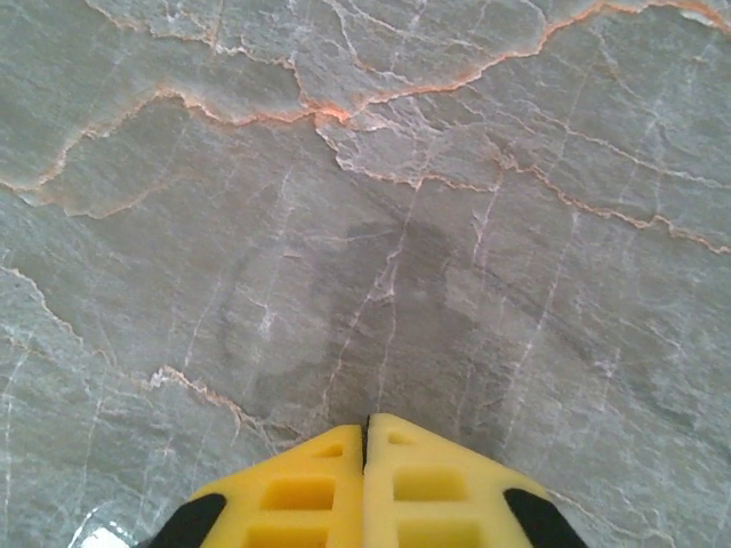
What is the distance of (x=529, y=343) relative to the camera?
0.093 metres

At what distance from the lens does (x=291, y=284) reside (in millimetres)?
95

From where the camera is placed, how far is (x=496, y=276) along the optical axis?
93 millimetres

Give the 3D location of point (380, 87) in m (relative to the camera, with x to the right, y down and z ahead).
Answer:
(0.004, -0.039, 0.094)

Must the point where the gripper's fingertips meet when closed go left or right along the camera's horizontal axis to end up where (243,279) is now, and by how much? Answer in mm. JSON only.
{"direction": "left", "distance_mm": 26}

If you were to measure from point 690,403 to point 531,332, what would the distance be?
3.6 centimetres

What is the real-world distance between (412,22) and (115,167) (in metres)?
0.070

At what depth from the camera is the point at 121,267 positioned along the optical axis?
0.097 meters

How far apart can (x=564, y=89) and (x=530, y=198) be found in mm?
23

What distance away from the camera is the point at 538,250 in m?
0.092

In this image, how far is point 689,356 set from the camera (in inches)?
3.60

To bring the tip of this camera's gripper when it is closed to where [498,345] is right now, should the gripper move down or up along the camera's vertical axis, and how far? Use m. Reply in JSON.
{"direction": "up", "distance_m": 0.020}

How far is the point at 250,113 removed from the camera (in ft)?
0.311

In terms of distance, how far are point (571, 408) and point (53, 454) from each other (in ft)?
0.368

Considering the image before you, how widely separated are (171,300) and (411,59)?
2.83 inches

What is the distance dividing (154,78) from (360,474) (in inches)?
3.52

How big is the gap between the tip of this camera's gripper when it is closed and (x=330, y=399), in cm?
1.1

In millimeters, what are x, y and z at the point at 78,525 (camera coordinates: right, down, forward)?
(-62, 55, 98)

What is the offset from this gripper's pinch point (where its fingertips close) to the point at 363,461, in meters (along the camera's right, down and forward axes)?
(-0.001, -0.004, -0.020)

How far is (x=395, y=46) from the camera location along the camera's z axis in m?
0.093

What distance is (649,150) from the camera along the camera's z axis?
9.1 centimetres

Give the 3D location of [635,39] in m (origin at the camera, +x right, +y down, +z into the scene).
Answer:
(0.056, -0.048, 0.091)
